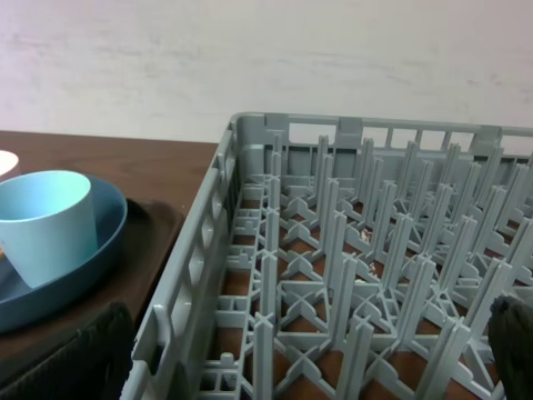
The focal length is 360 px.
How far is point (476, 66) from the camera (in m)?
0.544
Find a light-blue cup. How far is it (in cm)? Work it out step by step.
Position in the image: (23, 210)
Edge pixels: (22, 175), (70, 271)
Size in the image = √((70 - 22)² + (271 - 175)²) = 107 px
Physical size ≈ 9.1 cm
Depth = focal length · physical size / size in the image = 360 · 9.1 / 107 = 30.6 cm
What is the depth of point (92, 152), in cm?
55.2
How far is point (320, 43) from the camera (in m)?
0.532
